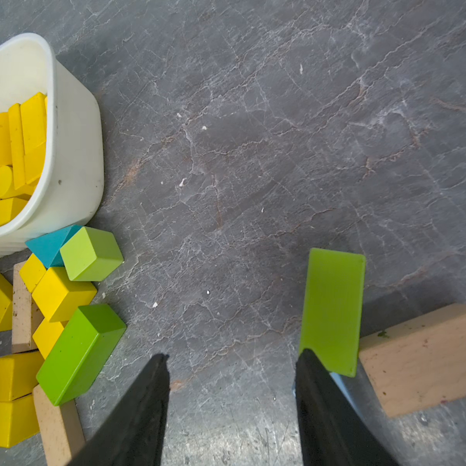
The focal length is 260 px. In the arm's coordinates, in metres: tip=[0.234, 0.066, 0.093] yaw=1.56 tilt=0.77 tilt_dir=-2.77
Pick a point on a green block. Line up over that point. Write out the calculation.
Green block: at (334, 284)
Going straight down, the gripper lands at: (274, 337)
Gap right in the picture ~ 0.040 m
Gap up in the picture ~ 0.032 m
Picture right, in the arm's axes = (cos(yaw), sin(yaw)) = (cos(1.56), sin(1.56)) = (0.011, 1.000)
Picture up, in the arm's axes = (-sin(yaw), cos(yaw)) = (-1.000, 0.011)
Move = gap right * picture right + gap up * picture up = 0.040 * (0.011, 1.000) + 0.032 * (-1.000, 0.011) = (-0.032, 0.040) m
Goal = tip + move = (0.234, 0.066) + (-0.032, 0.040) = (0.202, 0.106) m
Distance to move = sqrt((-0.032)**2 + 0.040**2) = 0.051 m
Already lined up (within 0.02 m)? 0.051 >= 0.02, so no
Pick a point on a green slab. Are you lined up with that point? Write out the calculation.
Green slab: at (91, 253)
Going straight down, the gripper lands at: (274, 337)
Gap right in the picture ~ -0.133 m
Gap up in the picture ~ 0.055 m
Picture right, in the arm's axes = (cos(yaw), sin(yaw)) = (cos(1.56), sin(1.56)) = (0.011, 1.000)
Picture up, in the arm's axes = (-sin(yaw), cos(yaw)) = (-1.000, 0.011)
Move = gap right * picture right + gap up * picture up = -0.133 * (0.011, 1.000) + 0.055 * (-1.000, 0.011) = (-0.056, -0.132) m
Goal = tip + move = (0.234, 0.066) + (-0.056, -0.132) = (0.178, -0.066) m
Distance to move = sqrt((-0.056)**2 + (-0.132)**2) = 0.143 m
Lined up (within 0.02 m)? 0.143 >= 0.02, so no
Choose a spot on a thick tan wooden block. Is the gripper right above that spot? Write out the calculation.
Thick tan wooden block: at (441, 358)
Going straight down, the gripper lands at: (274, 337)
Gap right in the picture ~ 0.083 m
Gap up in the picture ~ 0.001 m
Picture right, in the arm's axes = (cos(yaw), sin(yaw)) = (cos(1.56), sin(1.56)) = (0.011, 1.000)
Picture up, in the arm's axes = (-sin(yaw), cos(yaw)) = (-1.000, 0.011)
Move = gap right * picture right + gap up * picture up = 0.083 * (0.011, 1.000) + 0.001 * (-1.000, 0.011) = (0.000, 0.083) m
Goal = tip + move = (0.234, 0.066) + (0.000, 0.083) = (0.234, 0.149) m
Distance to move = sqrt(0.000**2 + 0.083**2) = 0.083 m
Lined up (within 0.02 m)? 0.083 >= 0.02, so no
